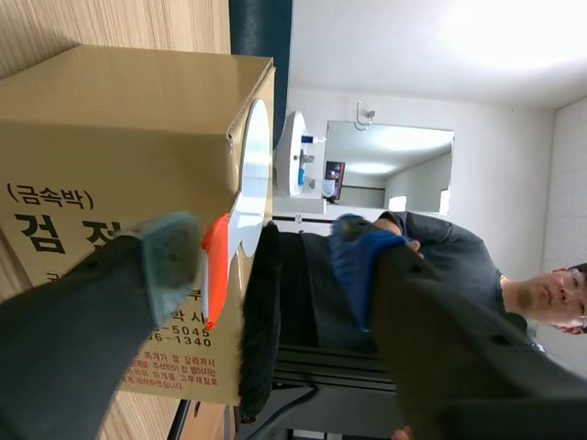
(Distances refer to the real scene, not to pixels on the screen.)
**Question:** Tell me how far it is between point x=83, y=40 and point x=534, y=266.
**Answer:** 305.1 cm.

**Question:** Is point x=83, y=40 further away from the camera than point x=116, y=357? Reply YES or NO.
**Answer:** YES.

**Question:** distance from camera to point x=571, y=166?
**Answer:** 236.3 cm.

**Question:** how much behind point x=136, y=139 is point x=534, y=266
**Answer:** 247.2 cm.

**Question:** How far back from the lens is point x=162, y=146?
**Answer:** 11.8 cm.

